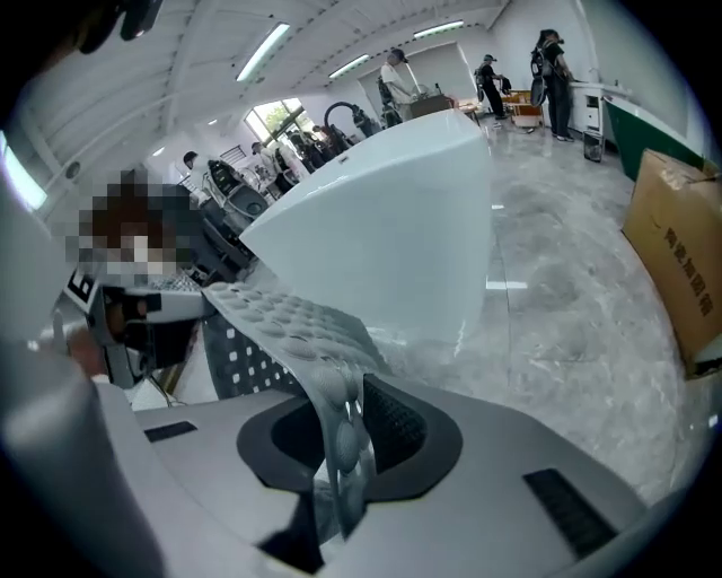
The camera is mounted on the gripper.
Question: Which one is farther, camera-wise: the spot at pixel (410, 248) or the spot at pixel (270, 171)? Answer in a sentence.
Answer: Between the spot at pixel (410, 248) and the spot at pixel (270, 171), the one lying at greater depth is the spot at pixel (270, 171).

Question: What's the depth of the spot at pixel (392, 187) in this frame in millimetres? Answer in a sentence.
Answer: In camera coordinates, the spot at pixel (392, 187) has a depth of 211 millimetres.

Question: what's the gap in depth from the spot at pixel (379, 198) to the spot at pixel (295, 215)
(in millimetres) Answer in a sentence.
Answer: The front-to-back separation from the spot at pixel (379, 198) back to the spot at pixel (295, 215) is 100 millimetres.

